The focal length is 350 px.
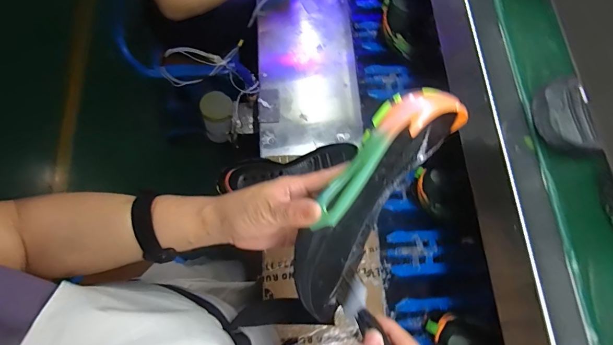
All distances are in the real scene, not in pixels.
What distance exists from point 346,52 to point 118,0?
943mm

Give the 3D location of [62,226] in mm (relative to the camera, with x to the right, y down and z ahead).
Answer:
(-252, 56, 366)

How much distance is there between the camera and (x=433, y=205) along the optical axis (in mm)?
775

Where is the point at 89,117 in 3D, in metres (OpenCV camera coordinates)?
(-0.929, -0.236, 1.517)

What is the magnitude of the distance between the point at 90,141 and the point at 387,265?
139.9 cm

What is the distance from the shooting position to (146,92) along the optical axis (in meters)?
1.482

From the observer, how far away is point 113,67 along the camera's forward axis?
142.8cm

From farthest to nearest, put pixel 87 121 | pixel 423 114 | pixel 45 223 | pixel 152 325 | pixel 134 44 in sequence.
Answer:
pixel 87 121, pixel 134 44, pixel 45 223, pixel 423 114, pixel 152 325

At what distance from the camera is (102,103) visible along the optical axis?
59.03 inches

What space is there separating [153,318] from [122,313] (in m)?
0.024

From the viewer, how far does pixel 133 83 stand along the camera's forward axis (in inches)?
57.79

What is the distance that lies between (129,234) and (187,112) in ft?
4.060

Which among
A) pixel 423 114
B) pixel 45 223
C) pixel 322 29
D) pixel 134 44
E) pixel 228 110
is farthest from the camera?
pixel 134 44

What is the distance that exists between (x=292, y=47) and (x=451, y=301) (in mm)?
716

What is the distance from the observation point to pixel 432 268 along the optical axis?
791mm

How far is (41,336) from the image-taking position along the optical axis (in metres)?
0.206

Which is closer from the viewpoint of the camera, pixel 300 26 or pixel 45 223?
pixel 45 223

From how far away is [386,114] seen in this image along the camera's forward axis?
0.341m

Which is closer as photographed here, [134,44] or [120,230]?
[120,230]

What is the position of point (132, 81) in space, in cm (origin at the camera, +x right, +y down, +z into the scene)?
(-71.9, -37.6, 146.1)

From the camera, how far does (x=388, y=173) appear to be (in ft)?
1.246

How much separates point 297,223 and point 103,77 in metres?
1.458
